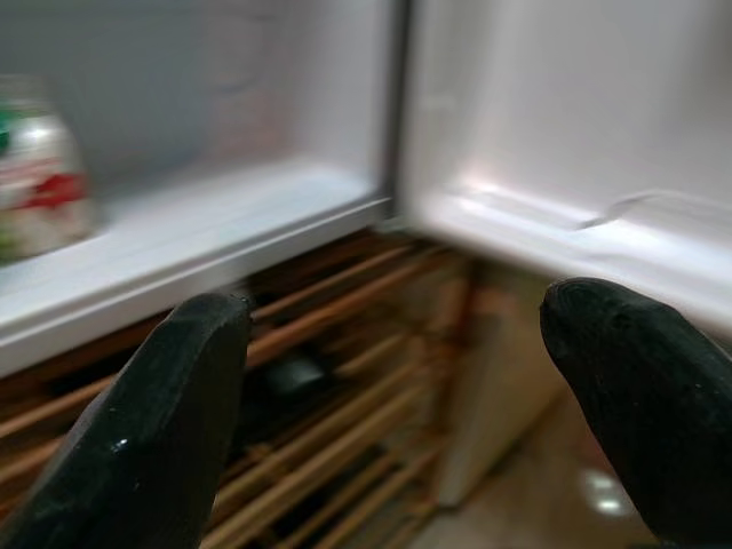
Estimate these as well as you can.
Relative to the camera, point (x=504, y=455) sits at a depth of 0.921 m.
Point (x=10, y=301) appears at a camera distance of 0.283 m.
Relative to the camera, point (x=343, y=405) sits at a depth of 0.524 m.
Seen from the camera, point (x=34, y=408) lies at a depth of 0.274 m.
